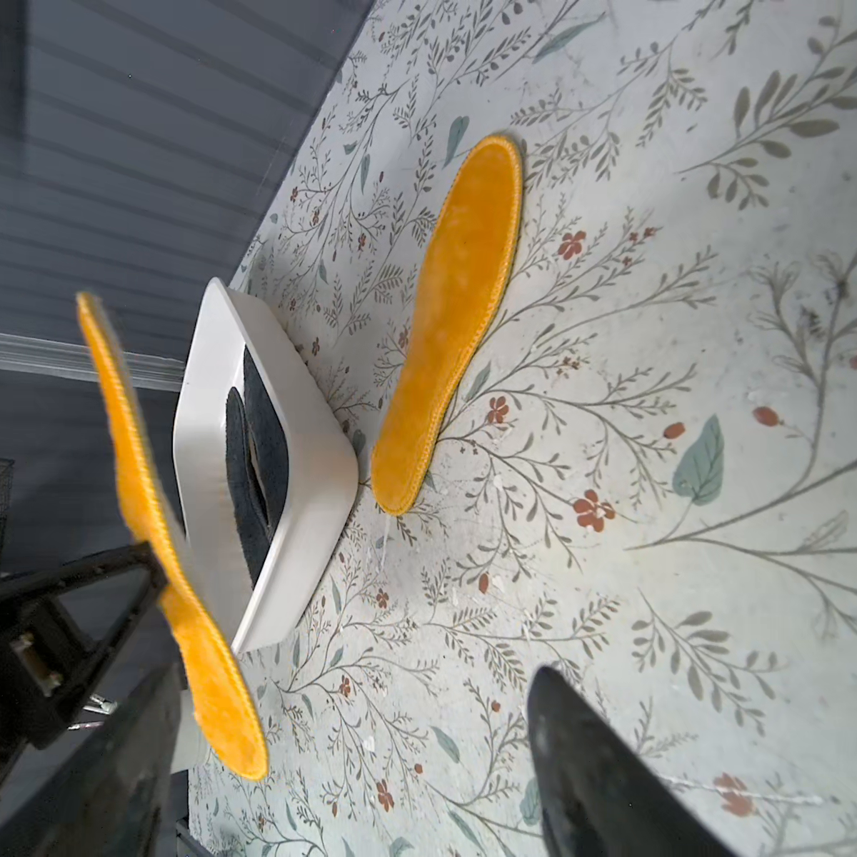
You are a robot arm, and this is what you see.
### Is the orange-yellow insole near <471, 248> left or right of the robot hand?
right

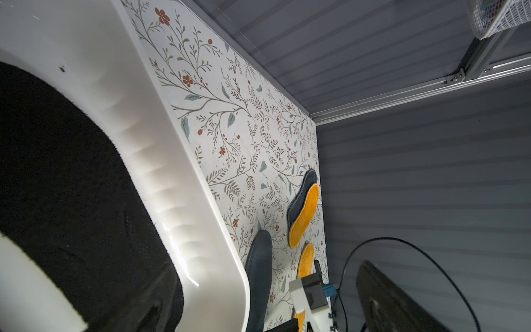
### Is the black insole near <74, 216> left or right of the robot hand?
left

